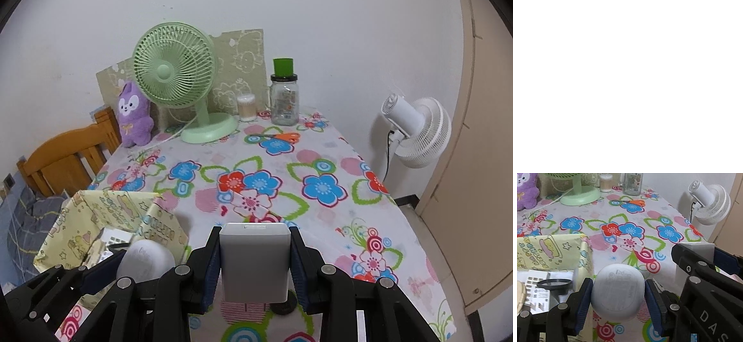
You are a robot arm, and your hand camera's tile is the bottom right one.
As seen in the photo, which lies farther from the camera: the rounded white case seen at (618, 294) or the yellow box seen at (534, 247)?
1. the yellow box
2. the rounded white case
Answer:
1
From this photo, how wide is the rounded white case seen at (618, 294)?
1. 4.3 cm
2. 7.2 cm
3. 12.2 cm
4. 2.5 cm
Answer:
1
